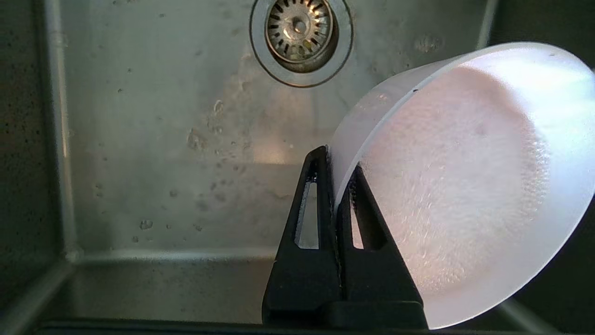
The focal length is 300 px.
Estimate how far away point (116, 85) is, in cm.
29.2
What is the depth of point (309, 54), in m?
0.33
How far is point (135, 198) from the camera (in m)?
0.33
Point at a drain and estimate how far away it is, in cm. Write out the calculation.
Pixel: (302, 47)
Endpoints: (252, 43), (351, 43)
Size in the image = 351 - 252 = 99 px
Actual size ~ 11.2 cm
Depth = focal length * actual size / size in the image = 300 * 11.2 / 99 = 33.9 cm
